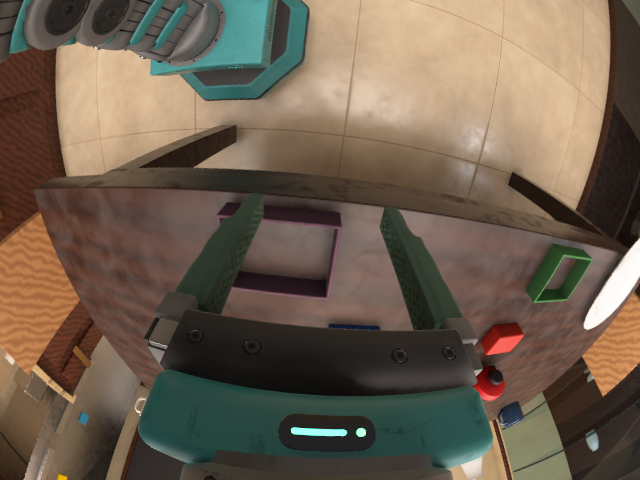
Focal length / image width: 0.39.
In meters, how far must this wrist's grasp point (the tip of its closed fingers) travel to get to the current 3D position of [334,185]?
0.08

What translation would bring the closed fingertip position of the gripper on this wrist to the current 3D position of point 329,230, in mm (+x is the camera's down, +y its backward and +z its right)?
(11, -53, 6)

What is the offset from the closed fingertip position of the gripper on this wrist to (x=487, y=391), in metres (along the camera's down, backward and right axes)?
(0.280, -0.137, 0.285)

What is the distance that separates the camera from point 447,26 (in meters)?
0.60

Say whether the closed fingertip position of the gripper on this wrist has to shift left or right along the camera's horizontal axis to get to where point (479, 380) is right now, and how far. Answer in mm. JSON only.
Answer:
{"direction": "right", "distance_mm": 277}

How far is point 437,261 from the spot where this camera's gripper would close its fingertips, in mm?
143

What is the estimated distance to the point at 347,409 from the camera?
0.04 meters

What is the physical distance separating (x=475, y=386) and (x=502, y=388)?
0.187ft

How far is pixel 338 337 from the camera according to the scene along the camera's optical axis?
0.06 m

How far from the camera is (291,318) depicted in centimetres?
28.6

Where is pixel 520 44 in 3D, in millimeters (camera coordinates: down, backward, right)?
(-836, -574, 857)

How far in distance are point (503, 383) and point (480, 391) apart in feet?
0.18

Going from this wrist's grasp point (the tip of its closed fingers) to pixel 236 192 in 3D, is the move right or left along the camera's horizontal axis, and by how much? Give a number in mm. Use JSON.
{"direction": "left", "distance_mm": 74}

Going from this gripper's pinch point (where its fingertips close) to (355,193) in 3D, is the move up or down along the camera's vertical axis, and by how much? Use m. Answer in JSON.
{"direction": "up", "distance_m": 0.023}

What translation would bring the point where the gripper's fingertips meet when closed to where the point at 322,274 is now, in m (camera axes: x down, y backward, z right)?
(0.054, -0.080, 0.000)

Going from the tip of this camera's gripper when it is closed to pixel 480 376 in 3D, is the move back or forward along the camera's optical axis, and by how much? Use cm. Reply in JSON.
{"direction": "forward", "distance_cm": 16.4}

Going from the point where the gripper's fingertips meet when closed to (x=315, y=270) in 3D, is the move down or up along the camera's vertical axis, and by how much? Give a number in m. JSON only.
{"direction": "down", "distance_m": 0.050}

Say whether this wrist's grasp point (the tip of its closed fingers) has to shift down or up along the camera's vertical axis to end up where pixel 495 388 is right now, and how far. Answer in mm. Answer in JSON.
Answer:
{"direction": "down", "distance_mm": 279}

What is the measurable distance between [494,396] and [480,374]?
5.2 cm

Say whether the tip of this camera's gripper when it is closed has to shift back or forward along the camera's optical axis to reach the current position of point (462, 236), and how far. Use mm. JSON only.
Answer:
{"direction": "forward", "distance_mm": 53}
